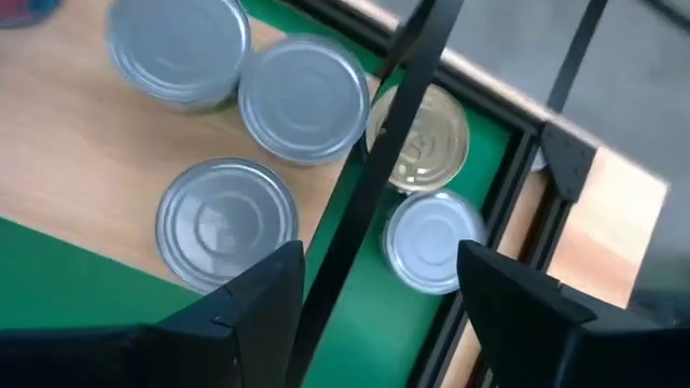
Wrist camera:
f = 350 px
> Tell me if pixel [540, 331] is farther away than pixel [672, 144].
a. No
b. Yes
a
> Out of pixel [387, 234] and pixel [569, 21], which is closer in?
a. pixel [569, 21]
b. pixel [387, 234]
b
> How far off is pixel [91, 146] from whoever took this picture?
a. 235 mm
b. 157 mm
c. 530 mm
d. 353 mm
a
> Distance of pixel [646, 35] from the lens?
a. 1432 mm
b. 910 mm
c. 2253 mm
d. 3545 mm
a
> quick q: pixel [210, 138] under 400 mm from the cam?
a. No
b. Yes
b
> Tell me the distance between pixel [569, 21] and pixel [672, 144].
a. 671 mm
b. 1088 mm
a
